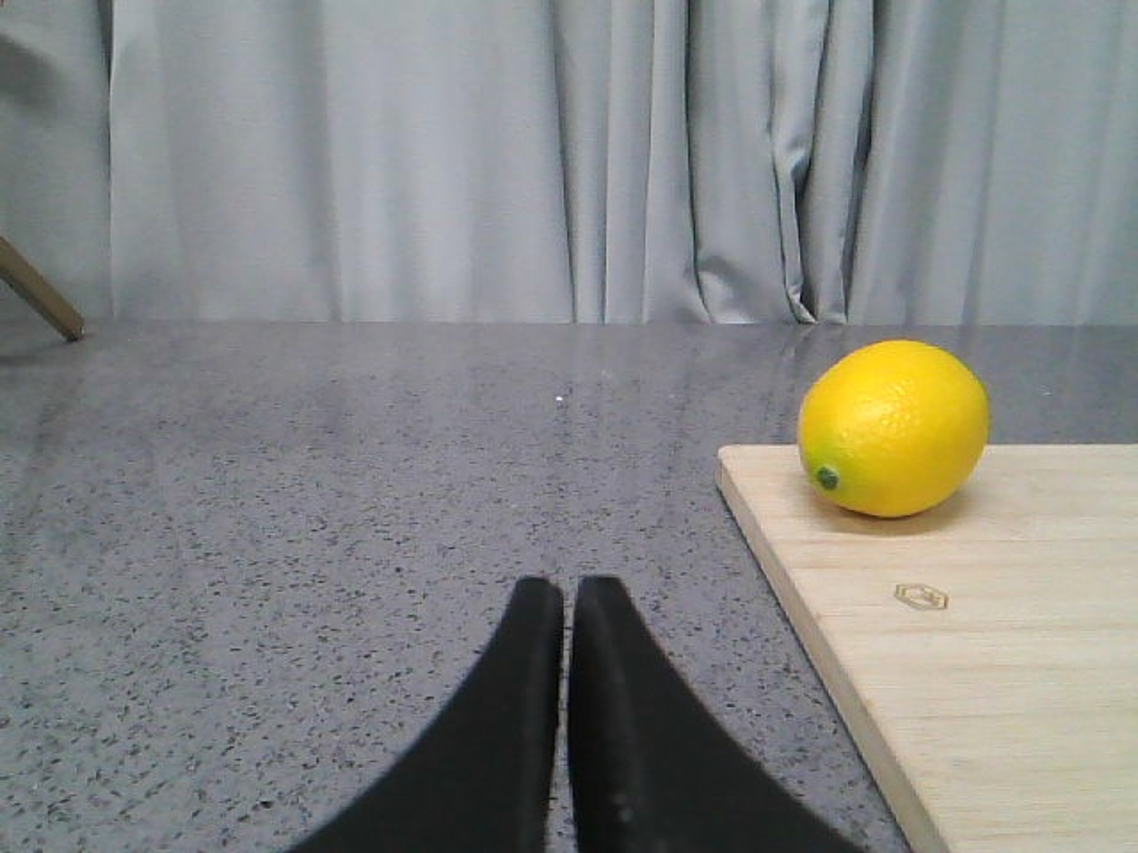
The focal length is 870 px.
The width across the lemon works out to 7.1 cm.
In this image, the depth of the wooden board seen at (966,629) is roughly 28.2 cm.
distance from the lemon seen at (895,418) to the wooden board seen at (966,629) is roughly 8.1 cm
